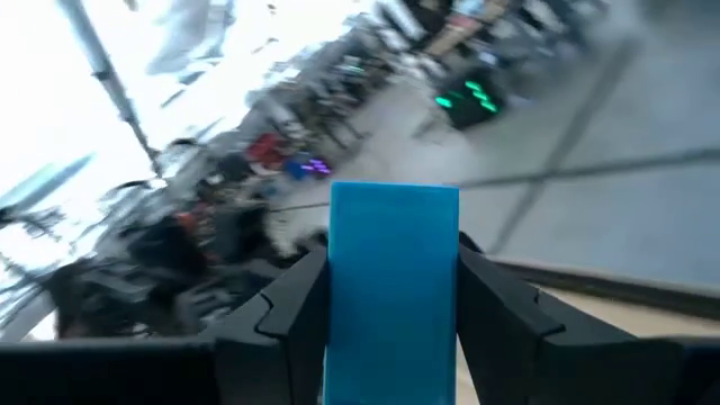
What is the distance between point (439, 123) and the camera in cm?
448.6

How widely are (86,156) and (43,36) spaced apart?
1101 millimetres

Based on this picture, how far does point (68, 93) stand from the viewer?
3334 mm

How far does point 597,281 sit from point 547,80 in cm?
335.7

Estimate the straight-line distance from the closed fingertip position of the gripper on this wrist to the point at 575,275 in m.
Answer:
0.425

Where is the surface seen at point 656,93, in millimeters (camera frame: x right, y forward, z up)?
(1684, 2040, 598)

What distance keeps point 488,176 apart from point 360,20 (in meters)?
3.388

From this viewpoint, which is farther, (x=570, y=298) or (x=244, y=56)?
(x=244, y=56)

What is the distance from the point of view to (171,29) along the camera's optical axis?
3.984m

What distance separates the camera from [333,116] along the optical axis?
17.944 feet

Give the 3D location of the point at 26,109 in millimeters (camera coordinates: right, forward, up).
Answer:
(-2892, 3152, 785)

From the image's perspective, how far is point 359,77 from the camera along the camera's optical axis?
5.341 meters

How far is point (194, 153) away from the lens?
454.7 cm

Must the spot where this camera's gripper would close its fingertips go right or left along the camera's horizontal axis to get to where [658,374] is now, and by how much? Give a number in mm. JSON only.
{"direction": "right", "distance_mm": 21}

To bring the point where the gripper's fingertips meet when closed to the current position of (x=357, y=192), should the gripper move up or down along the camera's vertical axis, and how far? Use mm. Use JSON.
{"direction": "up", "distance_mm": 20}

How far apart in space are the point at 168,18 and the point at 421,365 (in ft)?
15.850

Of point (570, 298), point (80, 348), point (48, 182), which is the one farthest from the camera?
point (48, 182)

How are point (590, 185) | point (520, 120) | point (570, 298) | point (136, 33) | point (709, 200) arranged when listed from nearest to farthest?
point (570, 298) → point (709, 200) → point (590, 185) → point (520, 120) → point (136, 33)

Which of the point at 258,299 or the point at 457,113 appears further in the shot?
the point at 457,113

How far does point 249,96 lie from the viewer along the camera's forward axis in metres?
4.854

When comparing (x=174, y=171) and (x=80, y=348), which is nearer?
(x=80, y=348)

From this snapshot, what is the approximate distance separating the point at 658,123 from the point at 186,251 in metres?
2.319

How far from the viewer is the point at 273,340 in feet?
0.187

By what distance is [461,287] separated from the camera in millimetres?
91

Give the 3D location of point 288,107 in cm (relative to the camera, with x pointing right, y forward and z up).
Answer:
(-100.1, 523.6, 132.6)

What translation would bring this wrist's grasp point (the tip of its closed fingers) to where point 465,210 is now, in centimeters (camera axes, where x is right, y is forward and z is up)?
(75.1, 249.3, -6.0)

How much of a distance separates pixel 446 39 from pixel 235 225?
3480 mm
